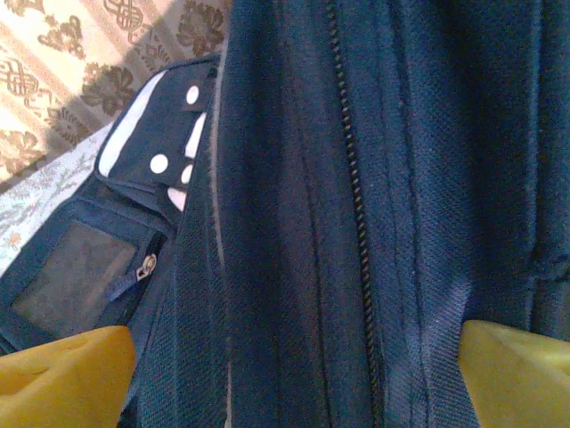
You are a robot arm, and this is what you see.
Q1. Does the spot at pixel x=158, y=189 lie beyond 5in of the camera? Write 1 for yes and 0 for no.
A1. 1

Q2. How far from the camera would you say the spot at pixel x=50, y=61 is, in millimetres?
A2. 384mm

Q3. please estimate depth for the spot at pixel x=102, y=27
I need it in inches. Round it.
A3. 15in

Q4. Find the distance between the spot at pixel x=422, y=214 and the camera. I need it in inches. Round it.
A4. 3in

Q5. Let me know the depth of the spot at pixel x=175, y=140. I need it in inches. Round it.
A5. 11in

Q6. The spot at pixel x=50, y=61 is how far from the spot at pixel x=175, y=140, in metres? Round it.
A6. 0.24m

